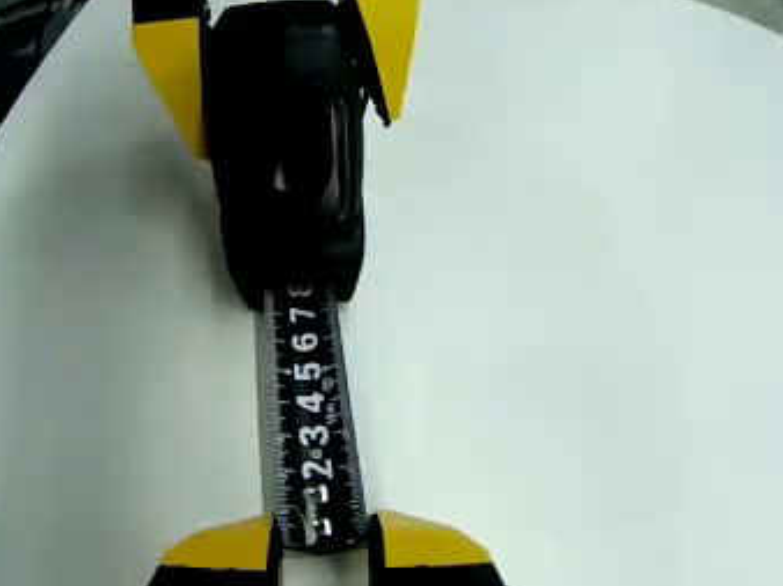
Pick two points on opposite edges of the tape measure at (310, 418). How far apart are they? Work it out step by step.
Physical span ≈ 2.5 cm
Edges: (262, 426), (351, 413)
Span in the image = √((351 − 262)² + (426 − 413)²) = 90 px
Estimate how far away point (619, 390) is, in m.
0.15
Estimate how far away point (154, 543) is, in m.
0.12
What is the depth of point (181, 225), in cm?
19.4
